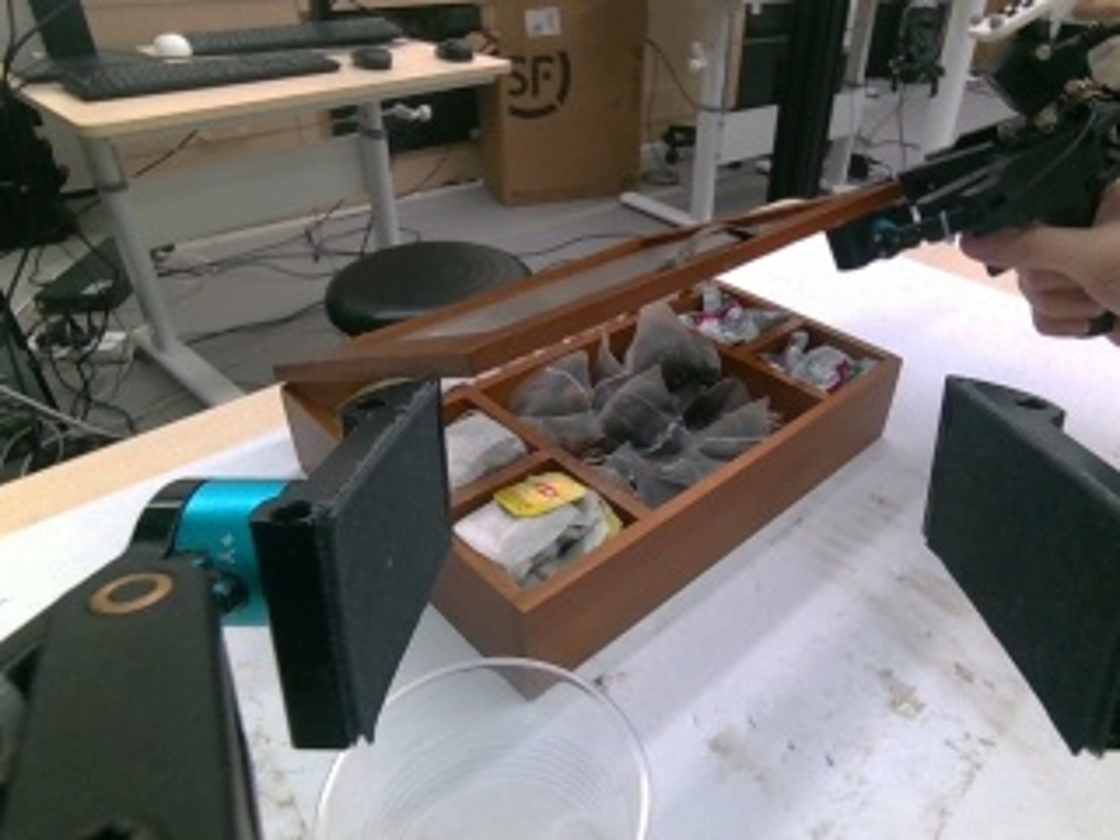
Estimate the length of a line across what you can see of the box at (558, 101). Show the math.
Actual span ~ 56.9 cm
Endpoints: (481, 101), (638, 101)
Span in pixels = 638 - 481 = 157 px
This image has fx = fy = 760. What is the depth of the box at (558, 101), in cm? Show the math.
Distance from the camera = focal length * actual span / span in pixels = 760 * 56.9 / 157 = 275.4 cm
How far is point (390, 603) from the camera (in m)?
0.088
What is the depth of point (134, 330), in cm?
176.5
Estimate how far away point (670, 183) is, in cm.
302.5
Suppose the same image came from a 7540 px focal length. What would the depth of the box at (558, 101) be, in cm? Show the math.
Distance from the camera = focal length * actual span / span in pixels = 7540 * 56.9 / 157 = 2732.6 cm
